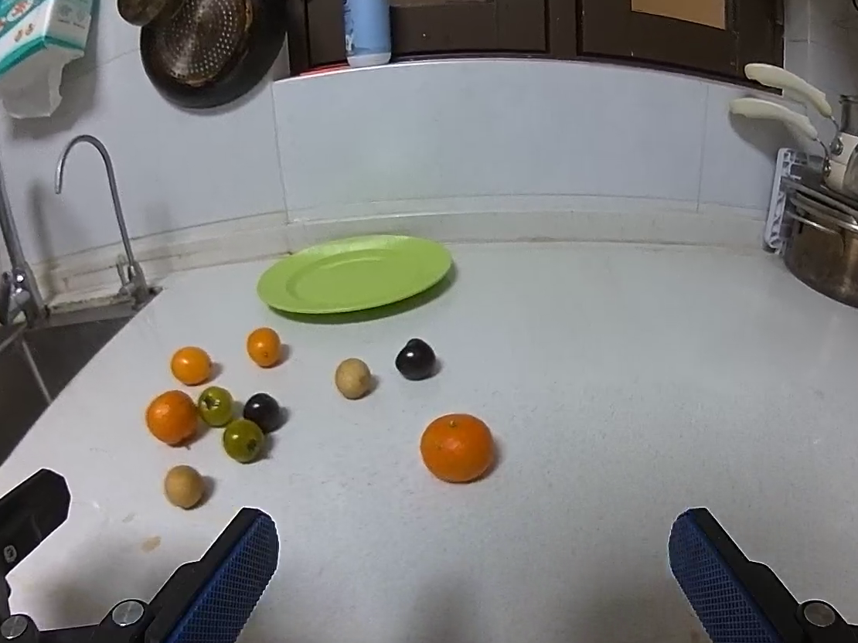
Input: The dark fruit near [417, 362] stays put; if you carried the green fruit near [241, 439] there, would you move it right or left across the image?
Output: Right
Input: To bring the big round orange near [456, 446] to the green fruit near [241, 439], should the robot move it toward the left or the right side of the image?
Output: Left
Input: With the gripper fingers opening to 20 millimeters, is the big round orange near [456, 446] narrow enough to fit between them? Return a boolean.
Output: False
